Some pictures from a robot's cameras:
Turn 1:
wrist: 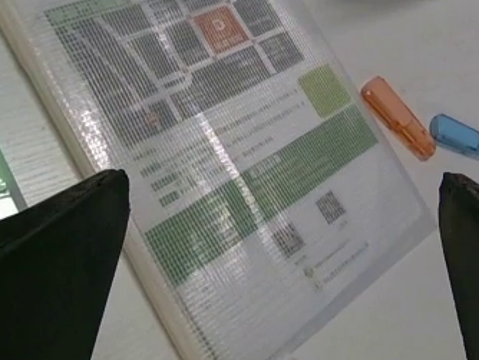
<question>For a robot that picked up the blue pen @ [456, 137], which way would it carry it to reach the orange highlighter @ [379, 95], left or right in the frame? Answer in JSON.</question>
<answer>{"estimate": "left"}</answer>
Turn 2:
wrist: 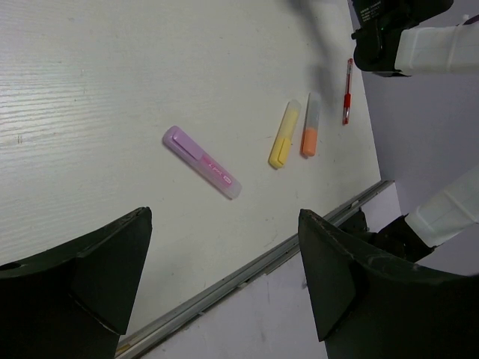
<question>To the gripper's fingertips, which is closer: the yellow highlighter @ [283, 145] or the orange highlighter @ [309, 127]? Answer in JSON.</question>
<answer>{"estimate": "yellow highlighter"}</answer>
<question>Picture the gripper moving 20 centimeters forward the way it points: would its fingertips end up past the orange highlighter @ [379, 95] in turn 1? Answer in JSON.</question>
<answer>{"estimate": false}</answer>
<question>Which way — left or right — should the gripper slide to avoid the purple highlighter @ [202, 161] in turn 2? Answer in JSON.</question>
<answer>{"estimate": "right"}</answer>
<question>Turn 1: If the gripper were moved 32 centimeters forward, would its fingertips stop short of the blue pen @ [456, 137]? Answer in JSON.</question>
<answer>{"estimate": false}</answer>
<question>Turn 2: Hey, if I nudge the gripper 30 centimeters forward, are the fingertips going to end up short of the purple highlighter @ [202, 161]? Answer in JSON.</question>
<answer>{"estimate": false}</answer>
